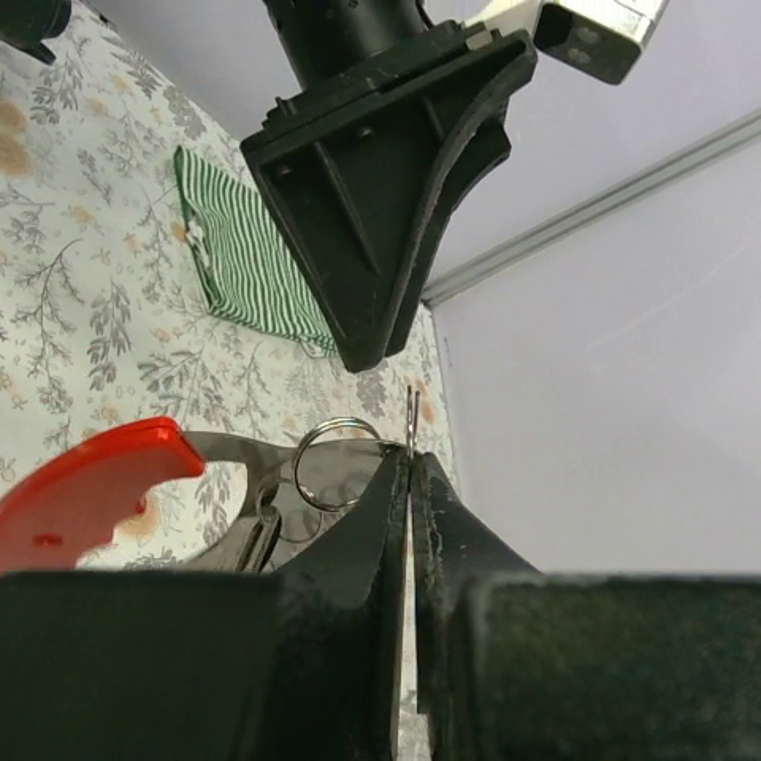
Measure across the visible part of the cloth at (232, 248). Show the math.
Real size ≈ 21.7 cm
Edge pixels: (179, 147), (278, 335)
Size in pixels = √((278 − 179)² + (335 − 147)²) = 212 px
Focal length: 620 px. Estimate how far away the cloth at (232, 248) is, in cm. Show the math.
Depth = focal length × real size ÷ size in pixels = 620 × 21.7 ÷ 212 = 63.5 cm
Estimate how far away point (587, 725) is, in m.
0.030
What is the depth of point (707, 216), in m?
0.904
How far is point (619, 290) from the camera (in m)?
0.941
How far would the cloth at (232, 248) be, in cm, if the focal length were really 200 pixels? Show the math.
Depth = focal length × real size ÷ size in pixels = 200 × 21.7 ÷ 212 = 20.5 cm
